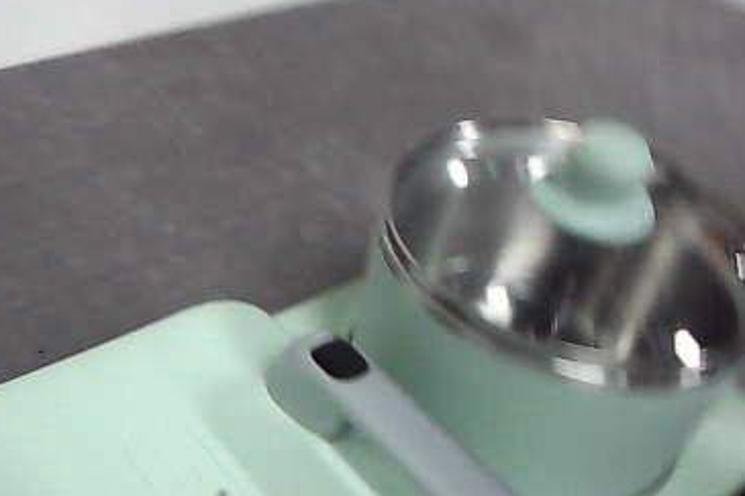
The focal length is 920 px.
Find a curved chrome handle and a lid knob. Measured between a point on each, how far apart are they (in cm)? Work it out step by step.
Curved chrome handle: pixel (323, 380), depth ≈ 33.4 cm
Lid knob: pixel (594, 196), depth ≈ 36.1 cm
Difference in the image plane ≈ 12.8 cm
Depth difference = 36.1 - 33.4 = 2.7 cm
Total distance = sqrt(difference in the image plane^2 + depth difference^2) = sqrt(12.8^2 + 2.7^2) = 13.1 cm
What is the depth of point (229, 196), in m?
0.619
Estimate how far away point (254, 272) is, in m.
0.566
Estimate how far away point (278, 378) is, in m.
0.361
